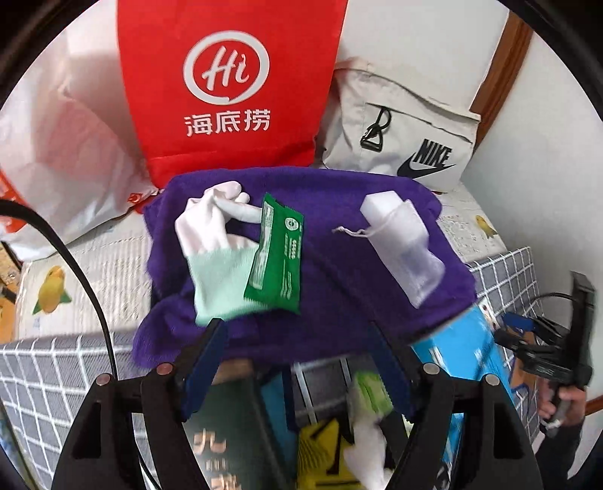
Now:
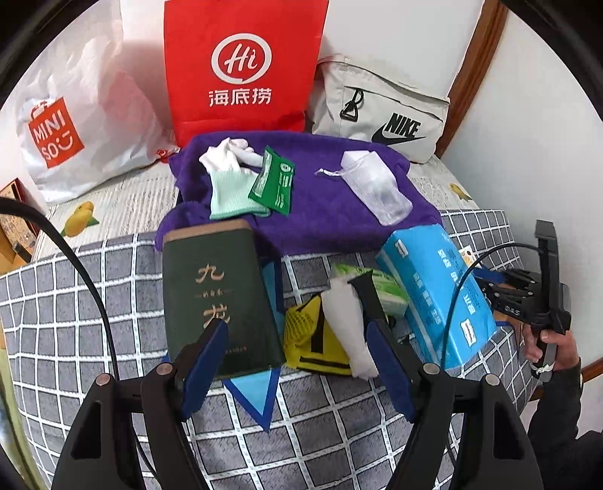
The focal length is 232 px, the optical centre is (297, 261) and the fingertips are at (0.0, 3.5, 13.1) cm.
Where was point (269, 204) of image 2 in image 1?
[273, 297]
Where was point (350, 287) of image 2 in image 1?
[376, 429]
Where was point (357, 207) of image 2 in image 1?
[384, 282]
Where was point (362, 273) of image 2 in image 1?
[391, 410]
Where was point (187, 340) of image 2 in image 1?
out of view
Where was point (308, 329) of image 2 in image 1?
[323, 463]
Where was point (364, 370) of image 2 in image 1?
out of view
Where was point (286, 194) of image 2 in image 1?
[294, 272]
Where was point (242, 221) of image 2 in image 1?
[242, 364]
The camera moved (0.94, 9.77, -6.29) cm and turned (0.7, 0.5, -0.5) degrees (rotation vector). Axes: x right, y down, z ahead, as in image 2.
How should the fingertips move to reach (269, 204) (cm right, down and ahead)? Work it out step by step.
In image 1: (273, 297)
Lens distortion: small
With the camera's turn undone = (273, 297) rotated by (-0.7, -0.5, 0.5) degrees = (271, 300)
Disparity in y = 300 − 204 = 96 px
Pixels from centre = 300 − 261 = 39 px
Depth = (focal length × move down − pixels from centre × move ahead) ÷ disparity = (232 × 9.77 − 39 × (-6.29)) ÷ 96 = (2266.64 − (-245.31)) ÷ 96 = 2511.95 ÷ 96 = 26.2 cm
Right of the camera ≈ -3.2 cm
Down from the camera ≈ -6.7 cm
From the fingertips = (right, down, depth) − fingertips = (-3.2, -6.7, 26.2) − (0.0, 3.5, 13.1) = (-3.2, -10.2, 13.1) cm
Between the fingers? no
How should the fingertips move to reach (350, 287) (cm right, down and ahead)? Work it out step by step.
In image 1: (376, 429)
Lens distortion: too large to triangulate
Estimated depth ≈ 18.4 cm
Right of the camera = (x − centre x) × depth ÷ focal length = (350 − 297) × 18.4 ÷ 232 = 4.2 cm
Down from the camera = (y − centre y) × depth ÷ focal length = (287 − 261) × 18.4 ÷ 232 = 2.1 cm
From the fingertips = (right, down, depth) − fingertips = (4.2, 2.1, 18.4) − (0.0, 3.5, 13.1) = (4.2, -1.4, 5.3) cm
Between the fingers? no
